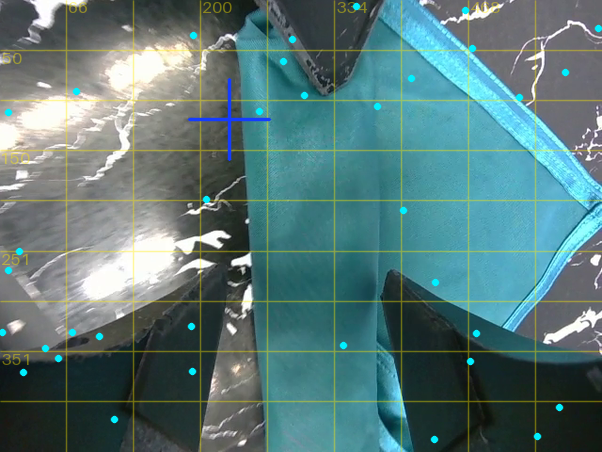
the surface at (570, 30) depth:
6.9 in
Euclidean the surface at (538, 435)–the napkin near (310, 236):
4.1 in
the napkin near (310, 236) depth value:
5.9 in
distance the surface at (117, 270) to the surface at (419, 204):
5.6 in
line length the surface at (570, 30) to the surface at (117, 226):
9.0 in
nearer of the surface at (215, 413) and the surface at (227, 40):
the surface at (227, 40)
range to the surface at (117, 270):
6.3 in
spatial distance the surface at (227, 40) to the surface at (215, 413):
6.8 in
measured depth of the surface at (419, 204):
7.1 in
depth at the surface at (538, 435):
2.2 in
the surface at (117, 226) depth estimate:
6.2 in
